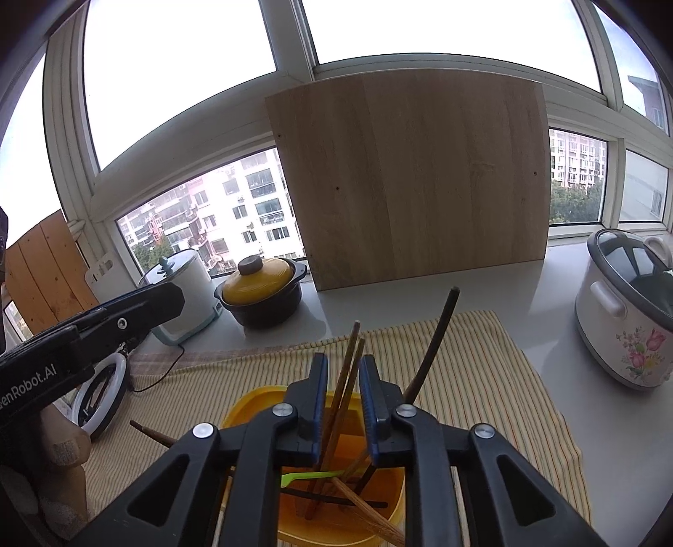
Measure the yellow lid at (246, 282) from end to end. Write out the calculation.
Actual size: about 14.4 cm
Edges: (221, 295), (287, 262)
Apparent size = sqrt((287 - 221)^2 + (295 - 262)^2) = 74 px
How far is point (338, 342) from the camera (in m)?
0.412
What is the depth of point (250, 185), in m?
0.534
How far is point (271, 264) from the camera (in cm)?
48.8
